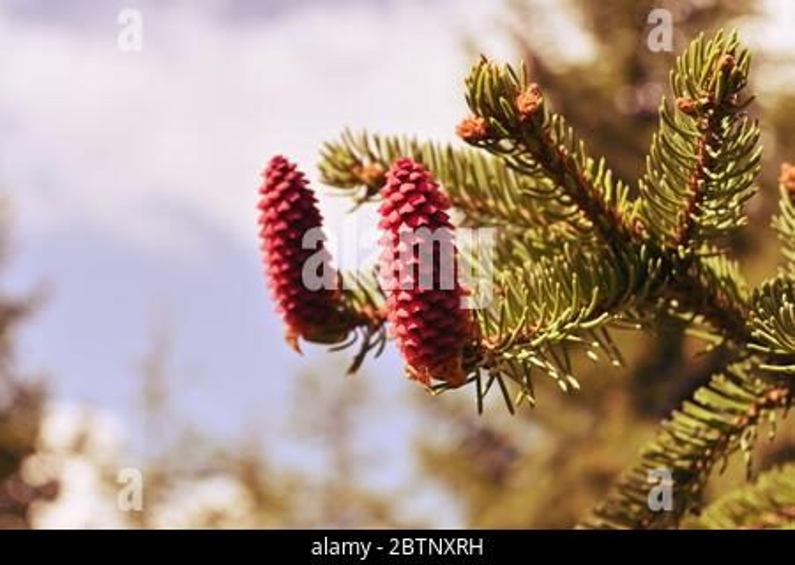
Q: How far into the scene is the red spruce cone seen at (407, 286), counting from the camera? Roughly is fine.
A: About 12 inches
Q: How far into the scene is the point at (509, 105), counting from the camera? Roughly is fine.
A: About 12 inches
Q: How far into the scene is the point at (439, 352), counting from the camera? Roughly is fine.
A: About 12 inches
